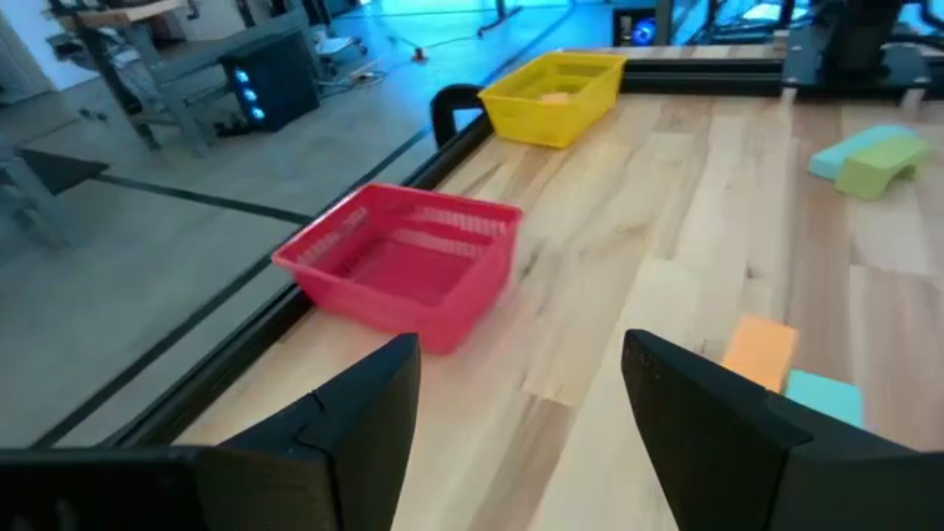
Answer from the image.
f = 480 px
In image coordinates where y increases downward, which object has the bigger y value: the orange block at (758, 356) or the green block at (887, 161)? Format: JSON
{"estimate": "the orange block"}

Suppose a cable pulls the light blue bar block at (828, 396) and the green block at (887, 161) toward the lens at the same speed. Does the green block at (887, 161) arrive first? Format: JSON
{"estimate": "no"}

